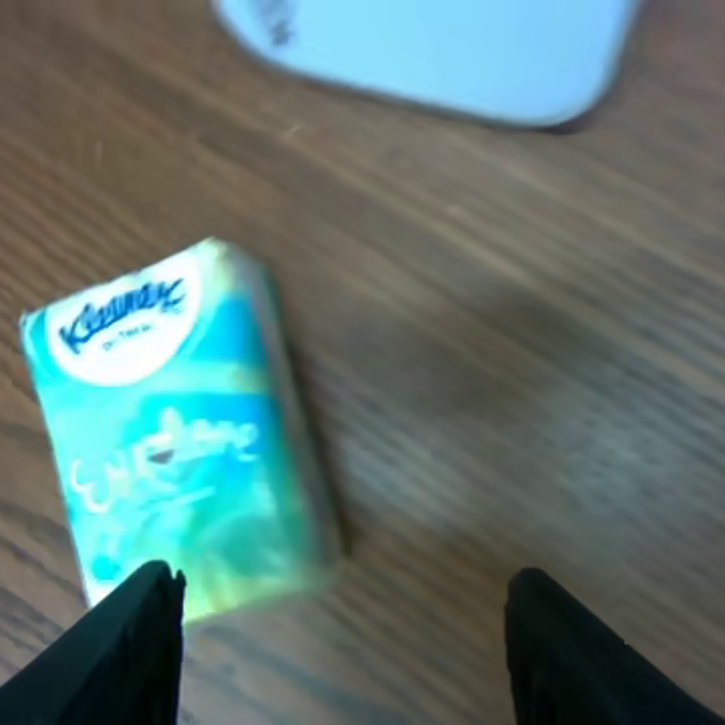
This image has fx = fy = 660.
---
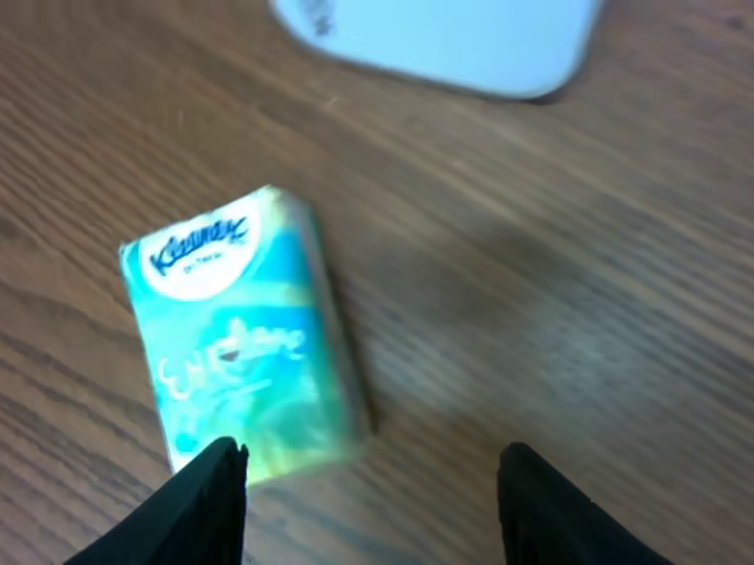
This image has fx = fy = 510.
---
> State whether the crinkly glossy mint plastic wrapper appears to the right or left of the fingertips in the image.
left
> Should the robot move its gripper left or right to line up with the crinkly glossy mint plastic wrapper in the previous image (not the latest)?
left
